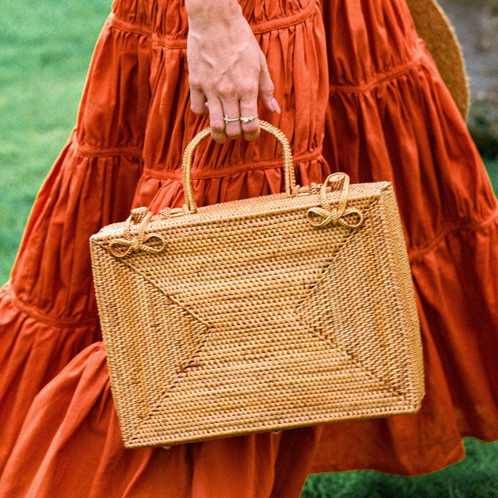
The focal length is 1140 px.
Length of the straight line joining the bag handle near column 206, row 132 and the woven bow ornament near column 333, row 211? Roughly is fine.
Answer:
149 millimeters
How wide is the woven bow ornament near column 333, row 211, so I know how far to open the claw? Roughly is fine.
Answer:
50 millimeters
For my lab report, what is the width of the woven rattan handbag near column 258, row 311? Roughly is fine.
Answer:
297 millimeters
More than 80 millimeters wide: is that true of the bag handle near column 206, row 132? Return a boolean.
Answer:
True
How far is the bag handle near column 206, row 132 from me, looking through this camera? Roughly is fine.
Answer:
1116 millimeters
